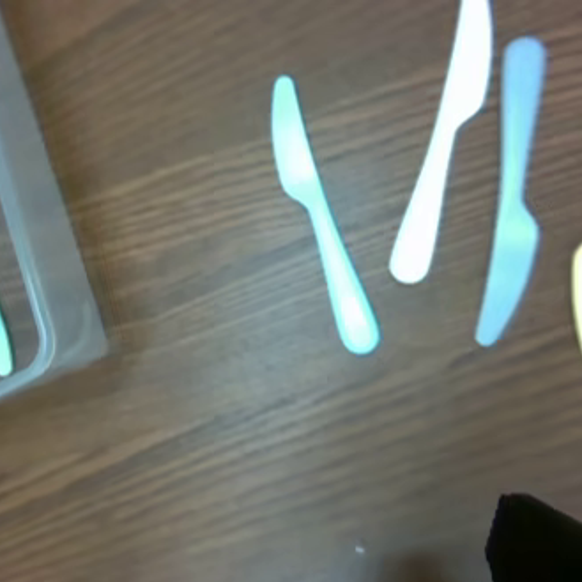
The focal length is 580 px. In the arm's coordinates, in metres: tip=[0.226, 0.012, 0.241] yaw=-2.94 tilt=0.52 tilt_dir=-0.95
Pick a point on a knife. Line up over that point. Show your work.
Knife: at (526, 55)
Where the gripper would land: (307, 393)
Gap right in the image ≈ 0.124 m
Gap up in the image ≈ 0.194 m
Image right, in the arm's axes = (cos(yaw), sin(yaw)) = (cos(-2.94), sin(-2.94)) = (-0.980, -0.200)
Image up, in the arm's axes = (-sin(yaw), cos(yaw)) = (0.200, -0.980)
Move = gap right * image right + gap up * image up = 0.124 * (-0.980, -0.200) + 0.194 * (0.200, -0.980) = (-0.083, -0.215) m
New position = tip + move = (0.226, 0.012) + (-0.083, -0.215) = (0.143, -0.203) m
Length of the move = sqrt((-0.083)^2 + (-0.215)^2) = 0.230 m
Lined up already (within 0.02 m)? 0.230 >= 0.02, so no
